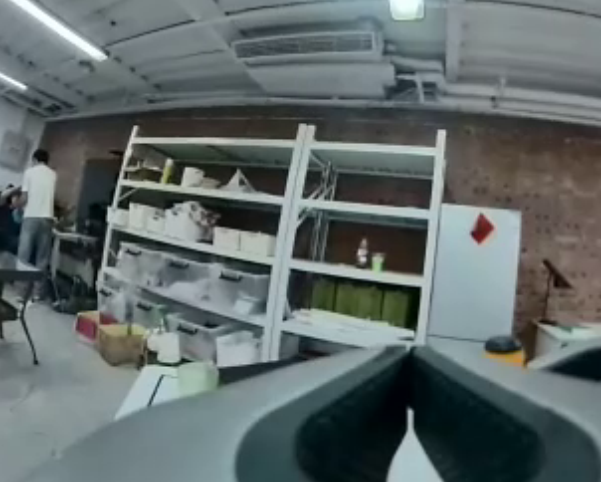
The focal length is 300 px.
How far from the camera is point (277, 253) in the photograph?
2.158 metres

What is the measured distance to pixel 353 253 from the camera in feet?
8.563

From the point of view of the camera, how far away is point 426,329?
170.6 cm

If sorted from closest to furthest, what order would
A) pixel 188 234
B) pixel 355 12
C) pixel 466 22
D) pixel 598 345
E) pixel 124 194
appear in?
1. pixel 598 345
2. pixel 466 22
3. pixel 355 12
4. pixel 188 234
5. pixel 124 194

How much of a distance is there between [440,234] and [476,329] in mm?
656

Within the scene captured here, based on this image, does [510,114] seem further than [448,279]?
Yes

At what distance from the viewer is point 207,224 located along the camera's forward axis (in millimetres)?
2671

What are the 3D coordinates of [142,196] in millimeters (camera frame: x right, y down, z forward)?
(-1823, -463, 3465)

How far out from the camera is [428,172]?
221.1cm

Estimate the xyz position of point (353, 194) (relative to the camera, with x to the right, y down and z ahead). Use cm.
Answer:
(46.4, -42.1, 267.7)

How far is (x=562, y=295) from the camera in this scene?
1.837 meters

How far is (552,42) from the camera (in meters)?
1.439

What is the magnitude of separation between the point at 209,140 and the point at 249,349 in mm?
1723

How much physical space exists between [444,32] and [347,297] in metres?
2.221

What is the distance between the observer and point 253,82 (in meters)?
3.422

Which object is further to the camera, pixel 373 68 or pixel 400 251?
pixel 400 251

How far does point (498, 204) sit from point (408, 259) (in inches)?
35.98

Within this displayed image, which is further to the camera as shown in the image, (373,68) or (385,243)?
(385,243)

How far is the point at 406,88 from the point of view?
2416 mm

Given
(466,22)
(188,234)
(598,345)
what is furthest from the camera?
(188,234)

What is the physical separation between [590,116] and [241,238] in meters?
3.049

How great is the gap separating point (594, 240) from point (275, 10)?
323.0cm

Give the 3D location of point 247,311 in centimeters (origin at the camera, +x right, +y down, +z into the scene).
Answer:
(-37.8, 49.6, 220.8)
